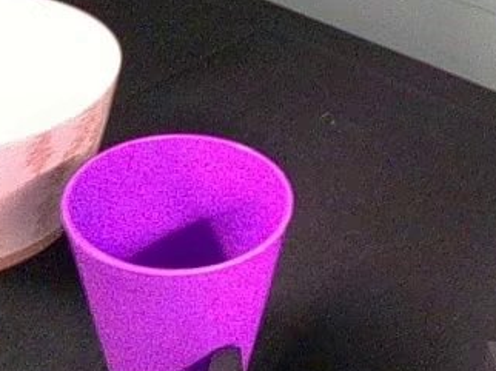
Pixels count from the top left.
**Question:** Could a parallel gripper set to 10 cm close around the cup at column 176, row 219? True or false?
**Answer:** True

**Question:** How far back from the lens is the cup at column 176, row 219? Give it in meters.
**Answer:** 0.215

